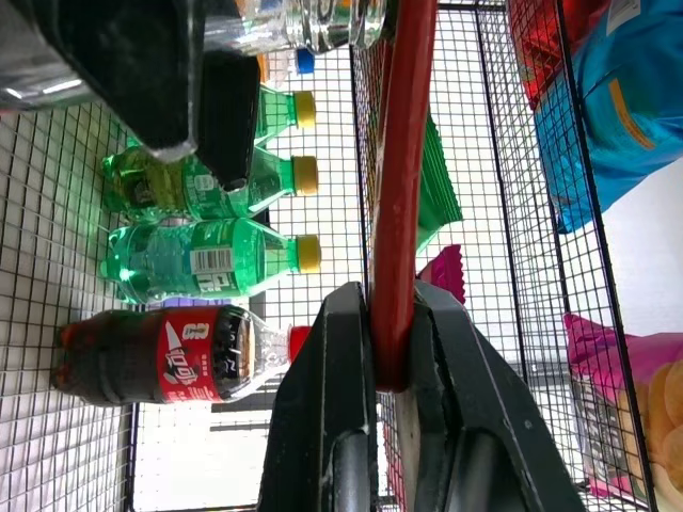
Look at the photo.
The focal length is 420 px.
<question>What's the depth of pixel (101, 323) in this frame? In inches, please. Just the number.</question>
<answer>10.0</answer>
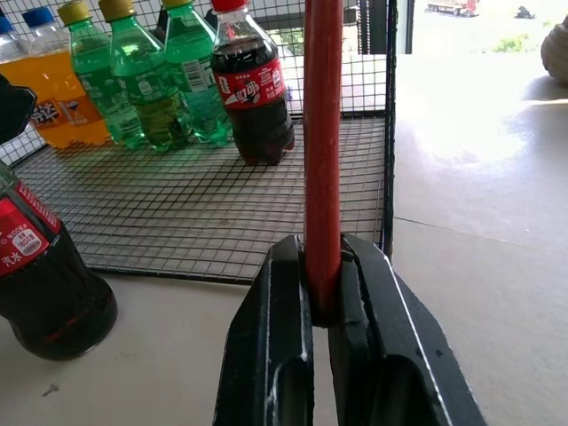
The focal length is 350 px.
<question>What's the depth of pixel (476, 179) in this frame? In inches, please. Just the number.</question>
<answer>11.4</answer>
